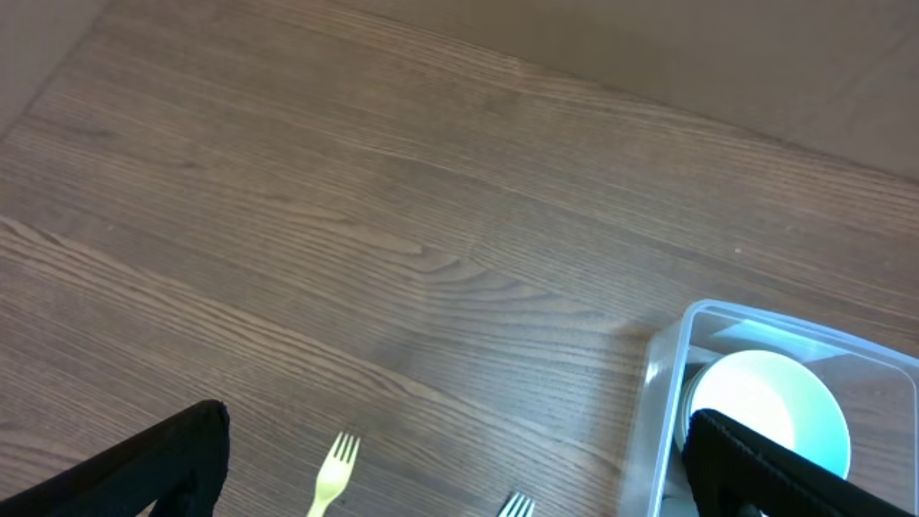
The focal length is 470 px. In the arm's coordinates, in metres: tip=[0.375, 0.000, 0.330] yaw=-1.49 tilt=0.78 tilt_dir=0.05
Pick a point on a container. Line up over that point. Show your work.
Container: at (869, 375)
Spot straight below the gripper: (446, 419)
Offset right in the image ~ 0.333 m
Offset up in the image ~ 0.036 m
Image right, in the arm's axes = (cos(yaw), sin(yaw)) = (cos(-1.49), sin(-1.49)) = (0.081, -0.997)
Image up, in the arm's axes = (-sin(yaw), cos(yaw)) = (0.997, 0.081)
Move = offset right * image right + offset up * image up = 0.333 * (0.081, -0.997) + 0.036 * (0.997, 0.081) = (0.063, -0.329) m
Target = tip + move = (0.375, 0.000) + (0.063, -0.329) = (0.438, -0.329) m
Distance to move = sqrt(0.063**2 + (-0.329)**2) = 0.335 m
Lined up to begin with (within 0.02 m)? 0.335 >= 0.02, so no
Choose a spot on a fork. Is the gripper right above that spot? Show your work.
Fork: at (336, 468)
Spot straight below the gripper: (446, 419)
Offset right in the image ~ -0.093 m
Offset up in the image ~ -0.042 m
Image right, in the arm's axes = (cos(yaw), sin(yaw)) = (cos(-1.49), sin(-1.49)) = (0.081, -0.997)
Image up, in the arm's axes = (-sin(yaw), cos(yaw)) = (0.997, 0.081)
Move = offset right * image right + offset up * image up = -0.093 * (0.081, -0.997) + (-0.042) * (0.997, 0.081) = (-0.049, 0.089) m
Target = tip + move = (0.375, 0.000) + (-0.049, 0.089) = (0.326, 0.089) m
Distance to move = sqrt((-0.049)**2 + 0.089**2) = 0.102 m
Lined up (within 0.02 m)? 0.102 >= 0.02, so no
